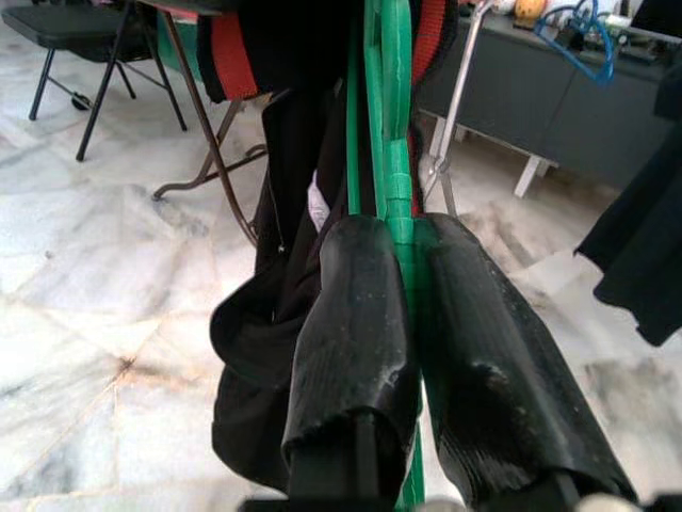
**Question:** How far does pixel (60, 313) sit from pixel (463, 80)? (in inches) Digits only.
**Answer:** 44.3

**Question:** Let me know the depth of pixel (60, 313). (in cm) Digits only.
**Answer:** 104.0

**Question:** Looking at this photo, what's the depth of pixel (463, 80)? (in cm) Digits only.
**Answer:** 103.9

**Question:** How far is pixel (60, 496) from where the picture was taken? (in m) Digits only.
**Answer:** 0.759

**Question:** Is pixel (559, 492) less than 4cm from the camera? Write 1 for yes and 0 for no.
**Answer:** 0

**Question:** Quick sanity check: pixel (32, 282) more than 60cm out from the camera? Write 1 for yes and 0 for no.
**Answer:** 1

